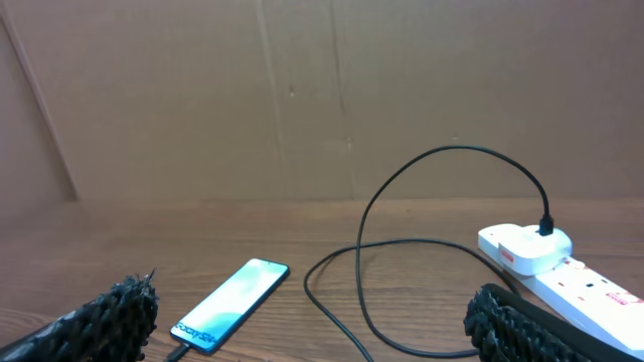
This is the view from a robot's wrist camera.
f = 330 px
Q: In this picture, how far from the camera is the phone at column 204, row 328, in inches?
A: about 14.9 in
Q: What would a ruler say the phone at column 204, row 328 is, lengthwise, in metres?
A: about 0.154 m
